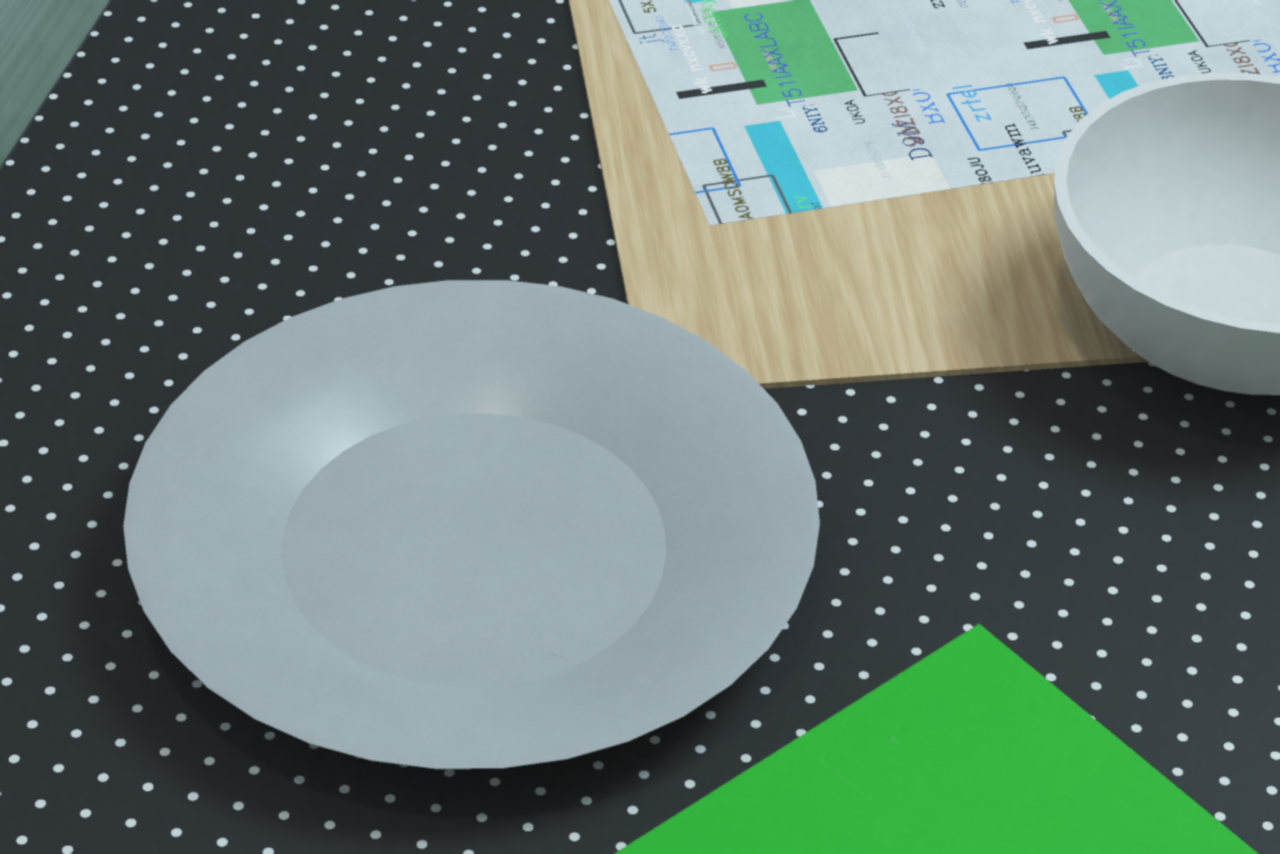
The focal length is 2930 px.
What's the camera's distance to the plate at pixel 471,524?
~69.1cm
What is the true 3D distance from the spot at pixel 830,200 to the plate at pixel 471,524?
~15.8cm
I'd like the distance from the camera to the spot at pixel 211,424.
~69.9cm
What's the z-distance of the spot at pixel 495,796 from the camera?
~63.9cm
I'd like the distance from the camera to the spot at pixel 412,597.
~67.4cm
I need to know if the spot at pixel 1171,567 is closer than 100cm to the camera.
yes
Compare the depth of the spot at pixel 949,598 and the spot at pixel 830,200. Which is farther?
the spot at pixel 830,200
How far back from the lens is the spot at pixel 1210,151?
~77.2cm
